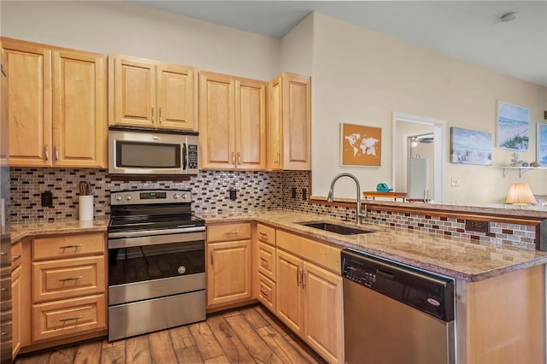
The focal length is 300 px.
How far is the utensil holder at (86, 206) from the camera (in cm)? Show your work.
Edges: (86, 195), (86, 221)
Physical size ≈ 22.0 cm
Apparent size = 221 - 195 = 26 px
Depth = focal length * physical size / apparent size = 300 * 22.0 / 26 = 253.8 cm
